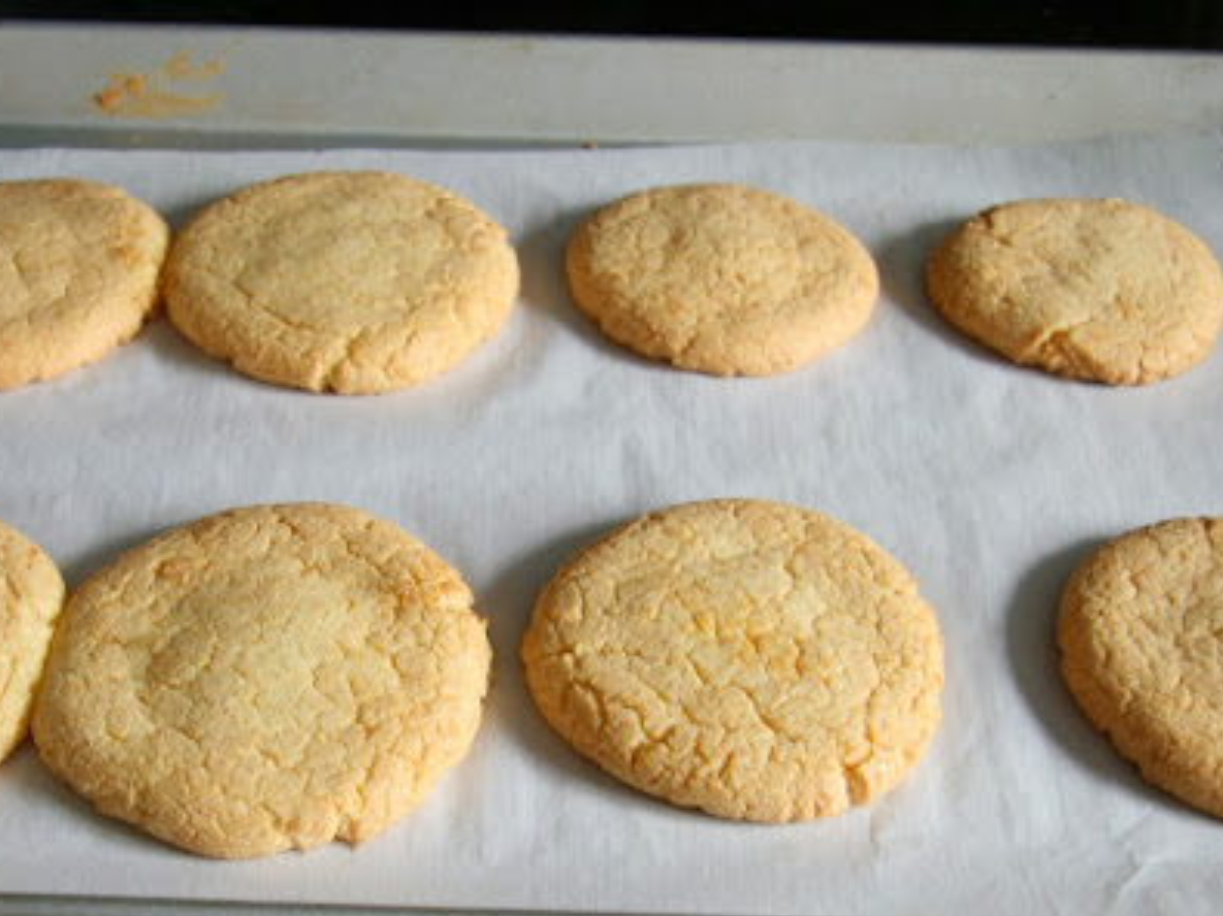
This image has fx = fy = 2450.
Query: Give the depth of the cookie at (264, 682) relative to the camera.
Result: about 51.7 cm
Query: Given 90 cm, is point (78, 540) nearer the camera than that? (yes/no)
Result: yes
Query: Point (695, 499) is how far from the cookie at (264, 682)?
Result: about 11.4 cm
